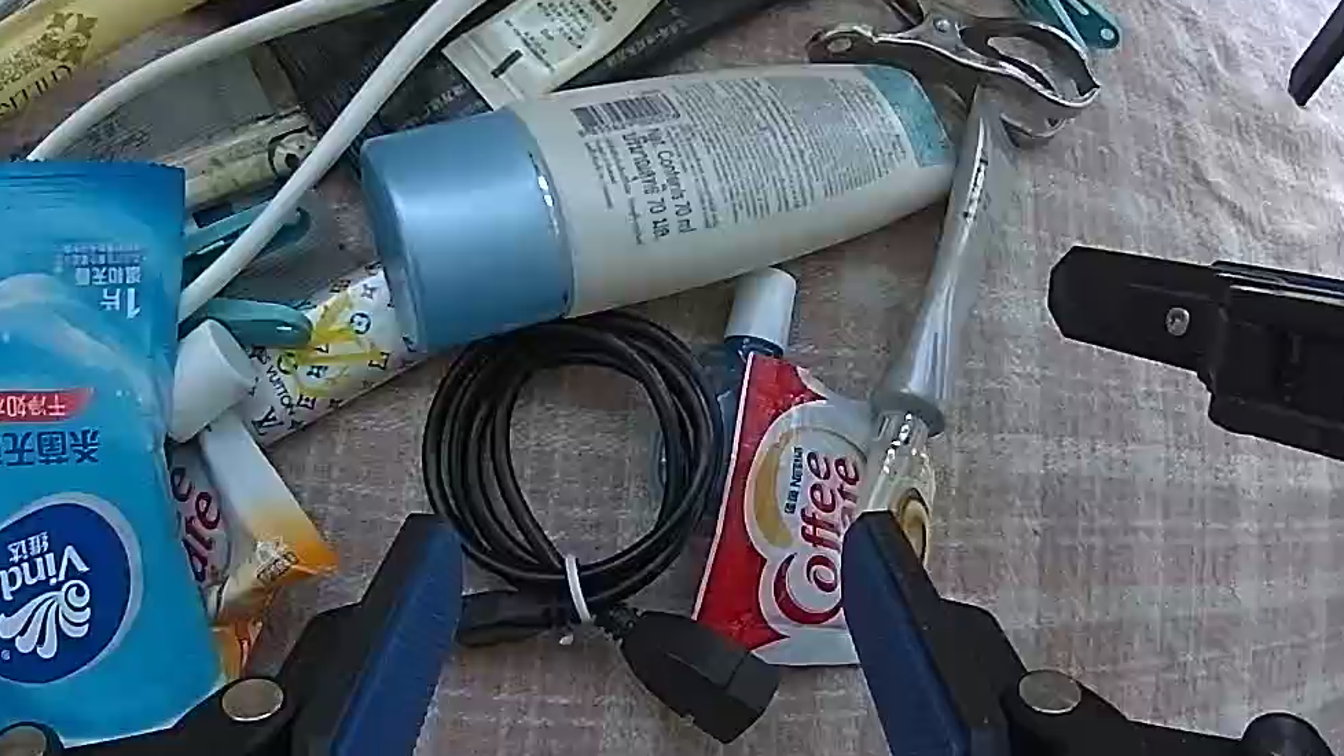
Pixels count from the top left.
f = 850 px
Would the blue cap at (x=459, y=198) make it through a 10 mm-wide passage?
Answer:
no
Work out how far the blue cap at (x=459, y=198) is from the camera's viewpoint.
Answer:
143 mm
